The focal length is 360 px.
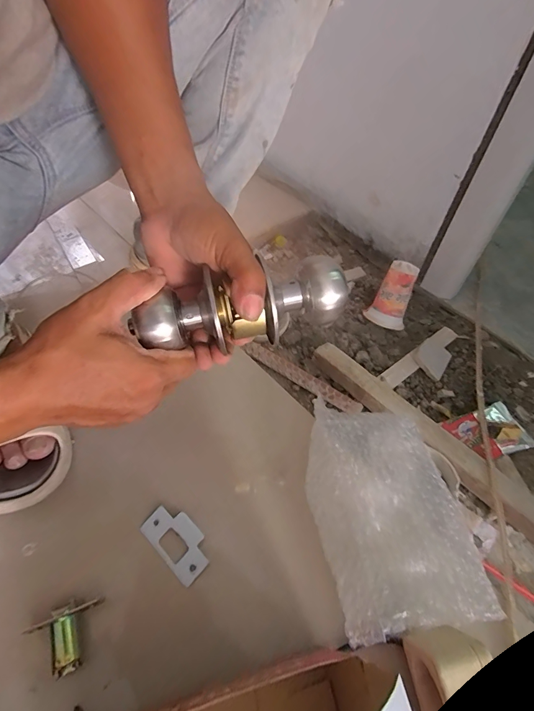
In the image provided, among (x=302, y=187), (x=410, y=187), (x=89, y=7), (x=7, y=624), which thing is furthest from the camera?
(x=302, y=187)

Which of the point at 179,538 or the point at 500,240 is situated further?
the point at 500,240

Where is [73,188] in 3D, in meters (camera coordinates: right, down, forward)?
(-0.209, -0.181, 0.392)

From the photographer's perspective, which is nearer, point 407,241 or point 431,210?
point 431,210

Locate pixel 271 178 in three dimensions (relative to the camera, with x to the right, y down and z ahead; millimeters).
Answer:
(10, -389, 795)

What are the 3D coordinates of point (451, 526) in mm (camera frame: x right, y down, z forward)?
(155, 144, 305)

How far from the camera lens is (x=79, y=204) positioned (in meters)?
0.67

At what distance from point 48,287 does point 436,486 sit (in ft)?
1.96

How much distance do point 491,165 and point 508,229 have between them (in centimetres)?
38.8

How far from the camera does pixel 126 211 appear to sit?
70.4cm

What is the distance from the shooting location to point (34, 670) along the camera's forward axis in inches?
10.77

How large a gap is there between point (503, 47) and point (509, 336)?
39.1cm

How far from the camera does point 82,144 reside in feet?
1.10

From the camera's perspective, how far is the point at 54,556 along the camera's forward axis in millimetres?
326

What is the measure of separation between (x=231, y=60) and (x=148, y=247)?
7.88 inches

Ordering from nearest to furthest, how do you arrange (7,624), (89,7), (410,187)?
1. (89,7)
2. (7,624)
3. (410,187)

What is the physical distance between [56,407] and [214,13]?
1.102 ft

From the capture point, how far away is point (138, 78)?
25.5cm

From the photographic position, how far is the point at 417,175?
1.861ft

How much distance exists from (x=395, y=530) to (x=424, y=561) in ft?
0.09

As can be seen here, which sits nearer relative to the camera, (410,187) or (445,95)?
(445,95)

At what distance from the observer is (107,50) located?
249 millimetres

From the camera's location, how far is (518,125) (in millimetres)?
484
